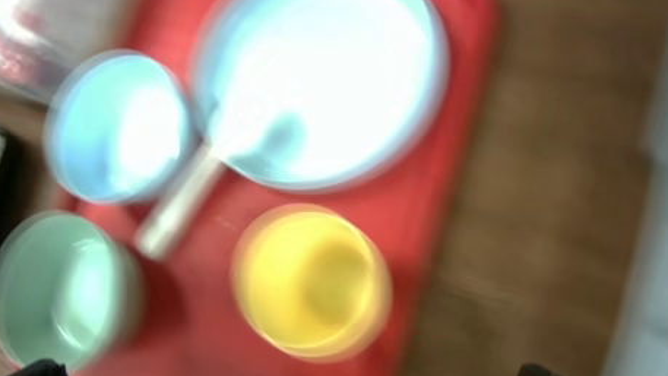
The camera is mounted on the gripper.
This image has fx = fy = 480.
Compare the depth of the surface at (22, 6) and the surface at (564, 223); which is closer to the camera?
The surface at (564, 223).
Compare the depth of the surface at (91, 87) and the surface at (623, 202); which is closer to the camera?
The surface at (623, 202).
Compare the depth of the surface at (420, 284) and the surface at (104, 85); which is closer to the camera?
The surface at (420, 284).
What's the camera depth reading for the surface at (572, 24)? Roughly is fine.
34 centimetres.
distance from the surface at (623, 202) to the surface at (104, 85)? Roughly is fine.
38 centimetres.
